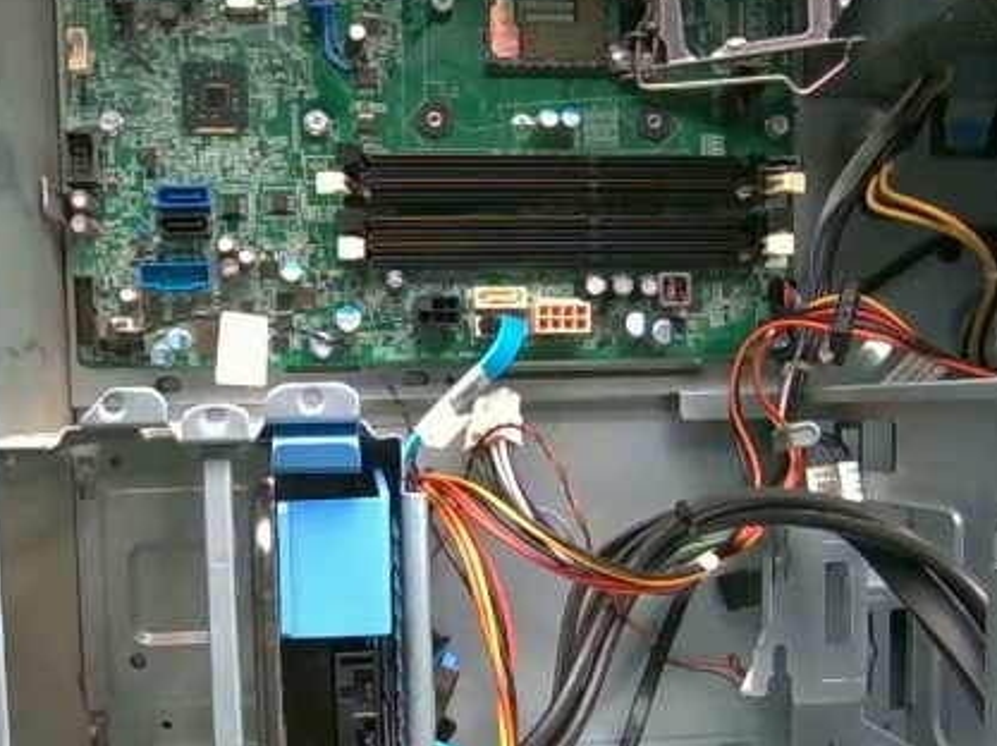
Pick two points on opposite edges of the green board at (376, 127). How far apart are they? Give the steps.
Actual span: about 23.7 cm
Edge pixels: (68, 127), (778, 127)
Span in the image = 778 - 68 = 710 px
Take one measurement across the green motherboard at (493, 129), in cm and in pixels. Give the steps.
Actual span: about 24.2 cm
Edge pixels: (65, 129), (790, 129)
Span in the image = 790 - 65 = 725 px
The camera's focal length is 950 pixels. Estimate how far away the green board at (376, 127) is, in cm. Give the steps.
Depth = focal length * actual span / span in the image = 950 * 23.7 / 710 = 31.7 cm
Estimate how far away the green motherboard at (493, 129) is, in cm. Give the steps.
Depth = focal length * actual span / span in the image = 950 * 24.2 / 725 = 31.7 cm
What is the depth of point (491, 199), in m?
0.311
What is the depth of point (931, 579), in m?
0.240
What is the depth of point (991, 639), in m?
0.190
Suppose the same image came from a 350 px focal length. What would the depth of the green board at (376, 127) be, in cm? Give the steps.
Depth = focal length * actual span / span in the image = 350 * 23.7 / 710 = 11.7 cm
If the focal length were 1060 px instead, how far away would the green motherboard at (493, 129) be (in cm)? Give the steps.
Depth = focal length * actual span / span in the image = 1060 * 24.2 / 725 = 35.4 cm
